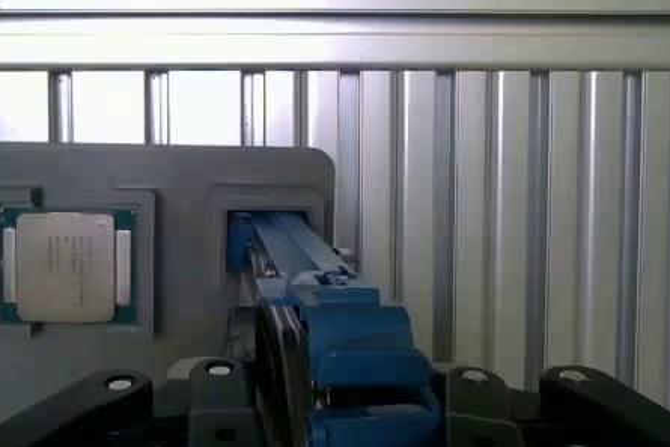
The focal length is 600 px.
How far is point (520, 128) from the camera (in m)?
0.25
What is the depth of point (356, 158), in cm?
24.9
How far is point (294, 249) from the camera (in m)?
0.17
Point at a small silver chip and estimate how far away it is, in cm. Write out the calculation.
Pixel: (65, 249)
Endpoints: (64, 212), (64, 321)
Size in pixels = 321 − 212 = 109 px
Real size ≈ 4.1 cm
Depth = focal length × real size ÷ size in pixels = 600 × 4.1 ÷ 109 = 22.6 cm
